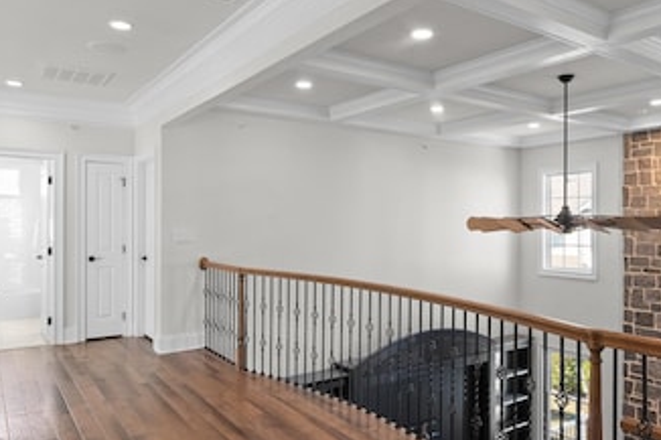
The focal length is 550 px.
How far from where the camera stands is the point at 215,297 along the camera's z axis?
590 centimetres

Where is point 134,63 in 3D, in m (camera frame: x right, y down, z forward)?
(-1.71, -1.36, 4.89)

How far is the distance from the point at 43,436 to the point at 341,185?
4449 mm

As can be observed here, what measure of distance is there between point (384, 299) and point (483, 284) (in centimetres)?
205

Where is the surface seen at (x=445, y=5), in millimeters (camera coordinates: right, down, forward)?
(743, -1377, 3515)

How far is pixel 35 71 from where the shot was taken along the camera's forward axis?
5.12 meters

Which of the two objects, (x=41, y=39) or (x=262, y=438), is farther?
(x=41, y=39)

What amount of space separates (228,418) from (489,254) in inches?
228

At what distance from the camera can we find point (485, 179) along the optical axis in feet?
27.9

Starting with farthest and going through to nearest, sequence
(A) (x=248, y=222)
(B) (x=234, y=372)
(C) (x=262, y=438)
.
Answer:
(A) (x=248, y=222)
(B) (x=234, y=372)
(C) (x=262, y=438)

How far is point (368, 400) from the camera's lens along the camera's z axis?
20.9 ft

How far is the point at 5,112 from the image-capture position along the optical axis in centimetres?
589

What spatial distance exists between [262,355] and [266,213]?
5.37 ft

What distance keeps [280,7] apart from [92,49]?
6.47 feet

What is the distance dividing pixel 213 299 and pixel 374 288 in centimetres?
263

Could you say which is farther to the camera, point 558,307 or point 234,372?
point 558,307

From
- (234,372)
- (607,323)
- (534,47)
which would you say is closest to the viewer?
(534,47)

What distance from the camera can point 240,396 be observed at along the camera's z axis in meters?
4.28

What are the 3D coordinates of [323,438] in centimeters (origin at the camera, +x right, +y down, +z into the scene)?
(-4, 139, 345)

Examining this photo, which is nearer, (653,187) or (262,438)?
(262,438)

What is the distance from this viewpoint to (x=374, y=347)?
7.04 meters

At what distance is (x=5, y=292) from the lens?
8.28m

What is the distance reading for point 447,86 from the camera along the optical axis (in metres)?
5.01
